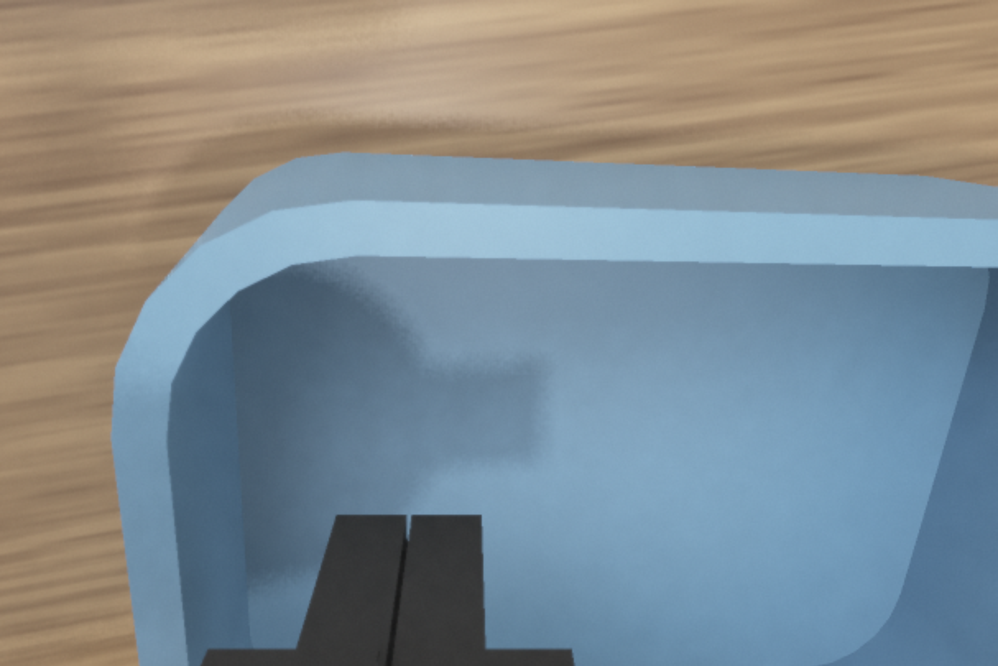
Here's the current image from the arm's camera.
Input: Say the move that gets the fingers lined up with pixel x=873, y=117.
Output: right: 4.2 in, then up: 2.7 in
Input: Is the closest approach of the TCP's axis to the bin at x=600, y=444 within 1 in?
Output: no
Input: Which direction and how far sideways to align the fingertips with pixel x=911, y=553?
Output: right: 5.6 in
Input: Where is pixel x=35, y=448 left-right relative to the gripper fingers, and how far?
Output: left: 3.6 in
